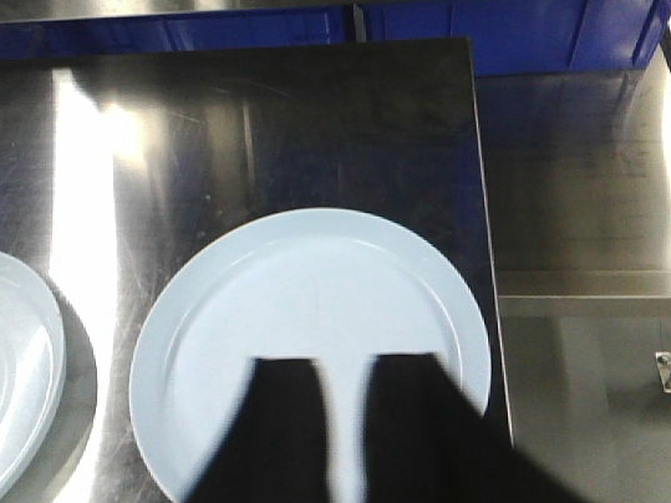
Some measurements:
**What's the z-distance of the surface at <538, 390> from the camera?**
1145 mm.

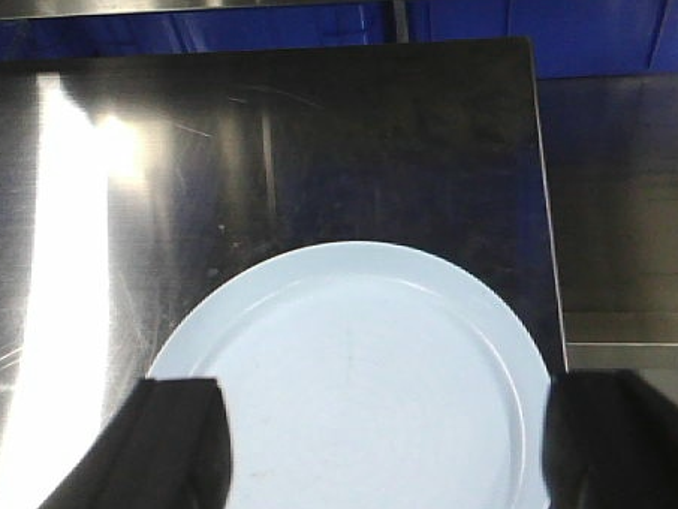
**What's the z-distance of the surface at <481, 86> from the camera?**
454 mm.

